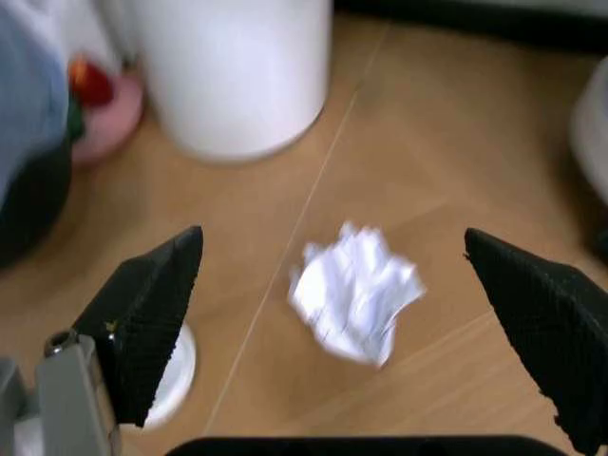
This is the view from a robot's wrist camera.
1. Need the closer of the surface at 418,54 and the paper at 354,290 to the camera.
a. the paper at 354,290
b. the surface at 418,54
a
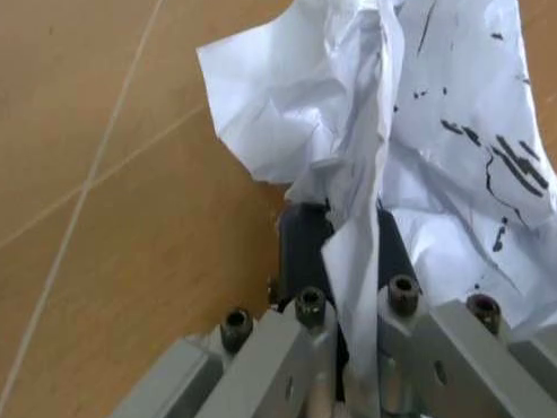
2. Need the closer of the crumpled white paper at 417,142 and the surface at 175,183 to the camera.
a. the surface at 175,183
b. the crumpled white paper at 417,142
b
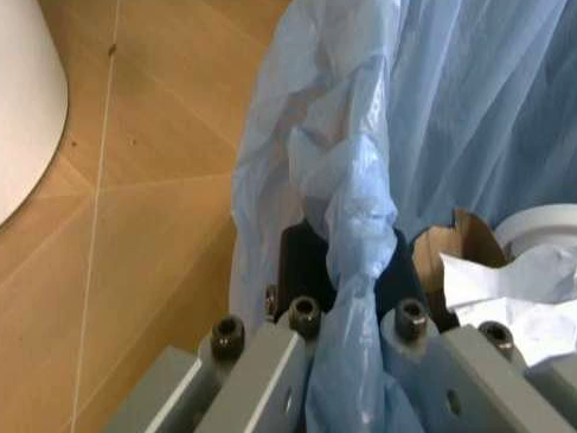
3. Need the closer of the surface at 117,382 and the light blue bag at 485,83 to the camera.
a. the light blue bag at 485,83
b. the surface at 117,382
a
